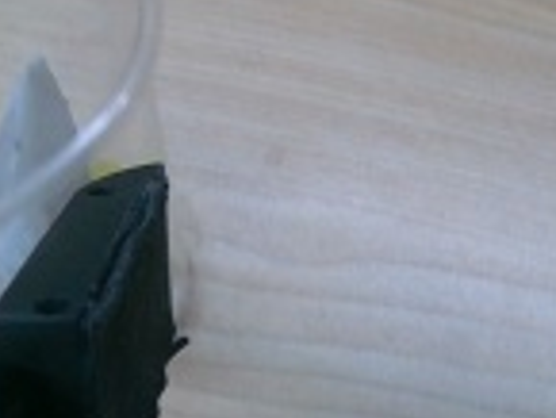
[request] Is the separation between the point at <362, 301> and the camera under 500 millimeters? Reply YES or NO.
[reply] YES
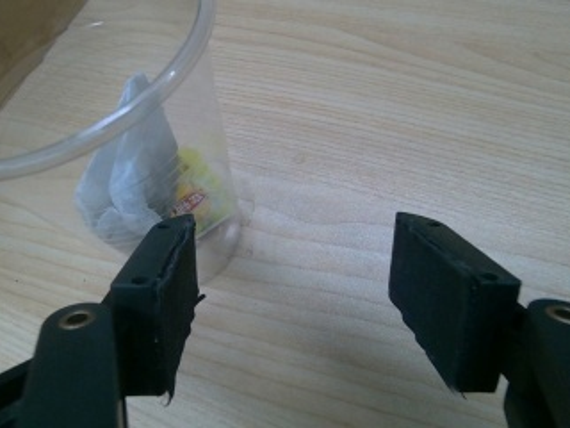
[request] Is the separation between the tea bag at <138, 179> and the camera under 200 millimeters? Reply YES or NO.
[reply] YES
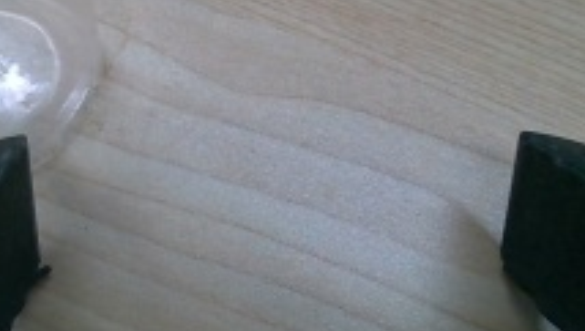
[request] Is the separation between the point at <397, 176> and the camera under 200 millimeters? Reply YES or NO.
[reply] YES
